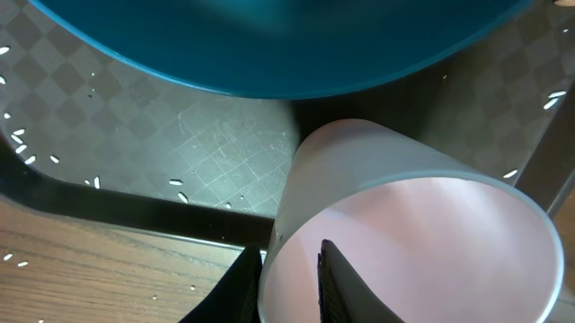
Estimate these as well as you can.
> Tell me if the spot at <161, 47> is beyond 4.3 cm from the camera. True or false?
True.
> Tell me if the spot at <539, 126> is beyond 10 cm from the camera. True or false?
True.
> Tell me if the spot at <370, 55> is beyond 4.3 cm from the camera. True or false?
True.
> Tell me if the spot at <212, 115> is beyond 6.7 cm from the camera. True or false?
True.
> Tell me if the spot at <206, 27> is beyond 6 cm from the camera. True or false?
True.
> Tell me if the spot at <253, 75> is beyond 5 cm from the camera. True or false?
True.
